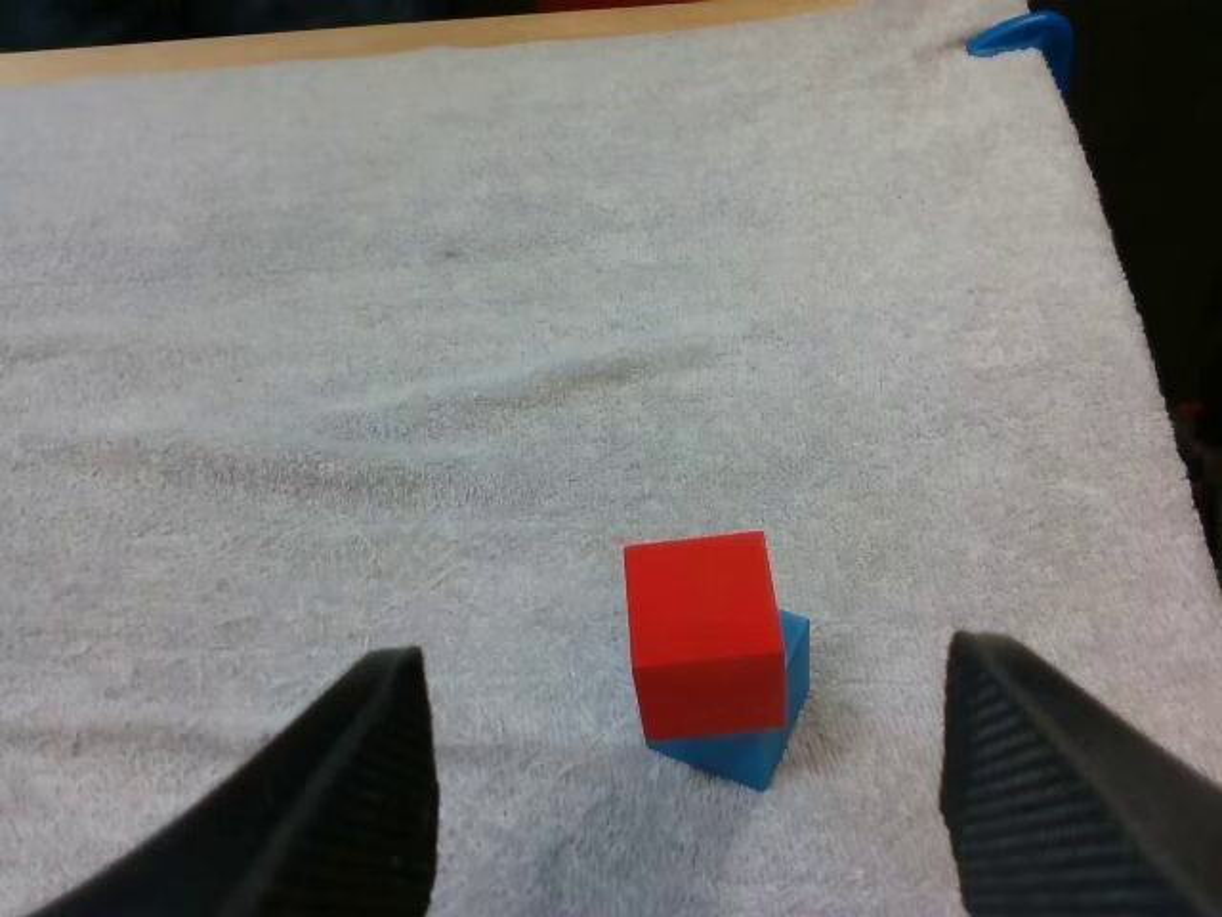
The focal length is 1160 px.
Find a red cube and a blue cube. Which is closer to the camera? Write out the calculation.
Red cube: at (707, 644), depth ≈ 29.6 cm
Blue cube: at (745, 759), depth ≈ 33.4 cm
Depths: 29.6 < 33.4
Answer: red cube
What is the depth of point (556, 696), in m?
0.38
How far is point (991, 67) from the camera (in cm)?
59.6
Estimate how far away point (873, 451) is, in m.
0.43
